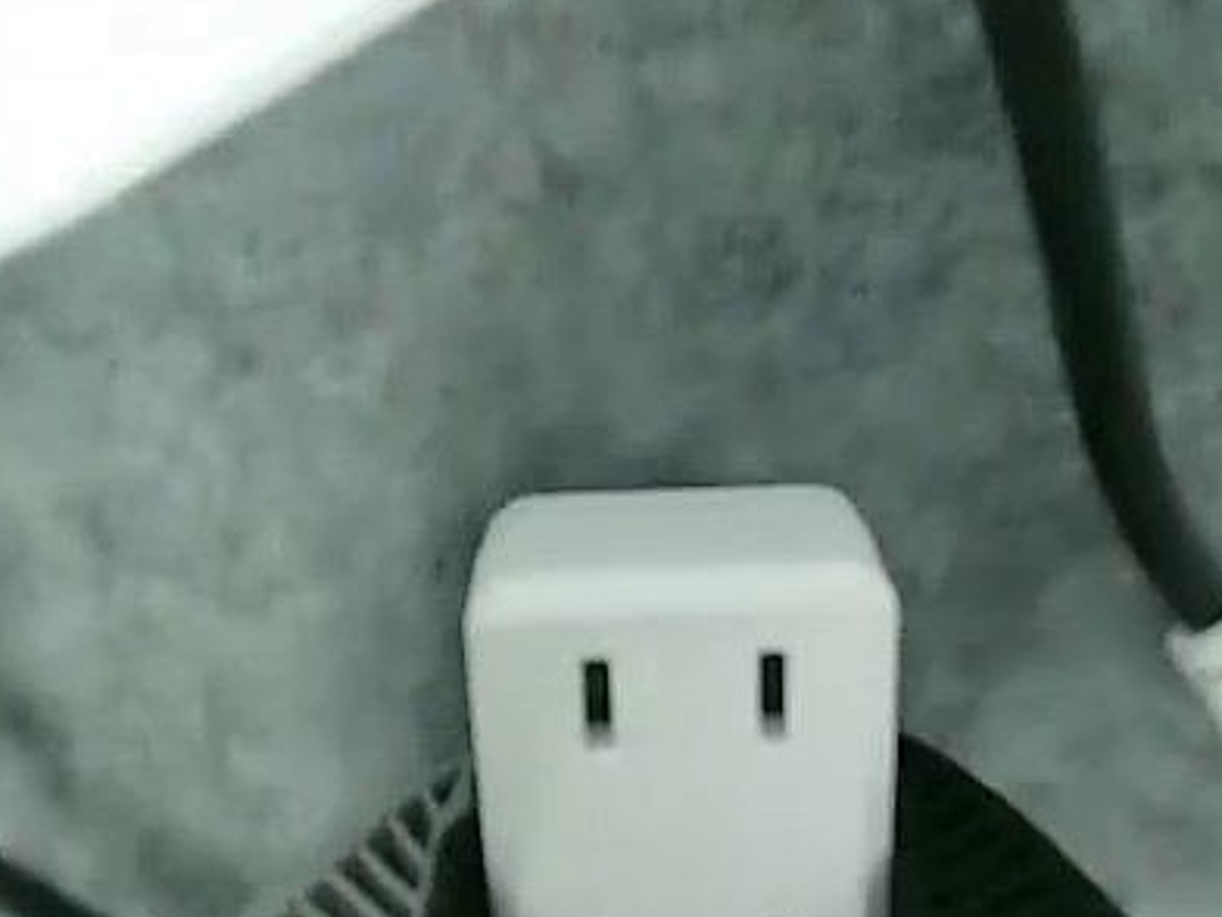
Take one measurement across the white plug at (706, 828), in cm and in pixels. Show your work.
Real size ~ 2.9 cm
Edges: (484, 836), (889, 822)
Size in the image = sqrt((889 - 484)**2 + (836 - 822)**2) = 405 px
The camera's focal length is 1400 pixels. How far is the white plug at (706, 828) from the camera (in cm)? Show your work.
Distance = focal length * real size / size in the image = 1400 * 2.9 / 405 = 10.0 cm
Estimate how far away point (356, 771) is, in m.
0.119
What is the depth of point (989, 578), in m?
0.121
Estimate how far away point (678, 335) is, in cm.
11.2
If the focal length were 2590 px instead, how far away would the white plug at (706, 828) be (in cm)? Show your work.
Distance = focal length * real size / size in the image = 2590 * 2.9 / 405 = 18.5 cm
